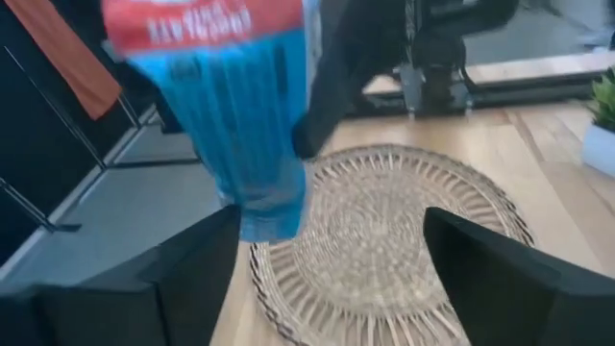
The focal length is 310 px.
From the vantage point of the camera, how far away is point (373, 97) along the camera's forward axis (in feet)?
2.289

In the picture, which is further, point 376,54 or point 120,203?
point 120,203

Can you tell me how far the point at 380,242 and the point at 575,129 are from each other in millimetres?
415

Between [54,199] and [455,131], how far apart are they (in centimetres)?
220.9

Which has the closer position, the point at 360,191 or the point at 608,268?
the point at 608,268

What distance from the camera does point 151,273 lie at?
6.2 cm

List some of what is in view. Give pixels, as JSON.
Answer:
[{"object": "red band", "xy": [204, 21]}]

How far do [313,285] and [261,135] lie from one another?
36.0 cm

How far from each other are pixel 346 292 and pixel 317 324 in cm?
5.2

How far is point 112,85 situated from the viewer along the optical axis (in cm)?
233.9

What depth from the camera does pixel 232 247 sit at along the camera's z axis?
0.097m

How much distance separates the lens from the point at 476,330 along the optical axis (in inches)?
3.20

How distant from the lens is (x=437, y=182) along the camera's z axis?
0.497m

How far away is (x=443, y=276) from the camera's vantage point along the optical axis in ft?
0.315

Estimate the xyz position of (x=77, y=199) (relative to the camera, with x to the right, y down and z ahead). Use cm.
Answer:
(-146.8, 17.5, 198.5)

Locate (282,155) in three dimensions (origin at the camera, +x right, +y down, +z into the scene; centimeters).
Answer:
(-0.6, -0.4, 8.1)

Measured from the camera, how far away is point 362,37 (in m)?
0.099

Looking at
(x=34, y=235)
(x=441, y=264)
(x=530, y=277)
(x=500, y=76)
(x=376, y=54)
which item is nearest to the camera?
(x=530, y=277)
